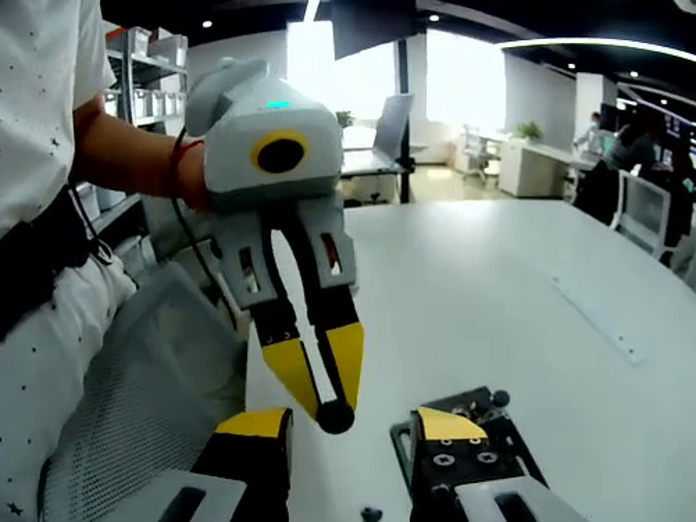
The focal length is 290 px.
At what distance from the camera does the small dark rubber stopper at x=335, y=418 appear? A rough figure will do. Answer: 13 cm from the camera.
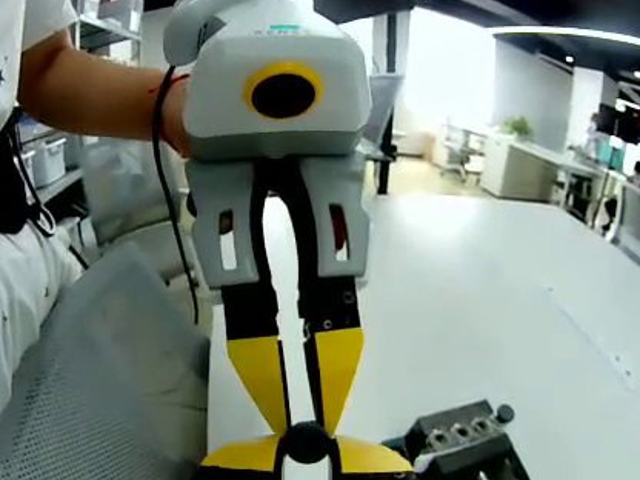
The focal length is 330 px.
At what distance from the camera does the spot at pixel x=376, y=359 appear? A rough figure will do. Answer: 36 cm from the camera.
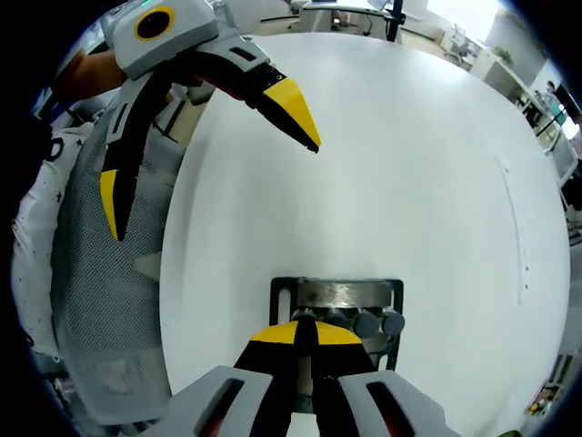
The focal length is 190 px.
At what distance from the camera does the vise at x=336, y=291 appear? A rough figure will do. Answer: 15 cm from the camera.
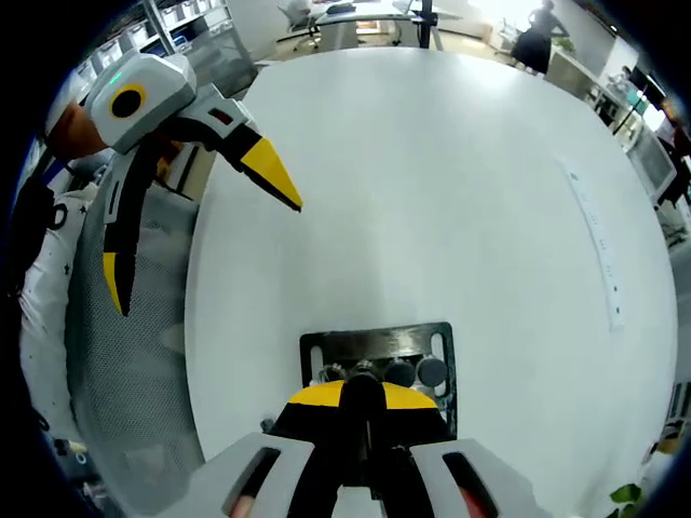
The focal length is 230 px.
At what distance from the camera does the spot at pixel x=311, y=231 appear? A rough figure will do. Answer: 23 cm from the camera.
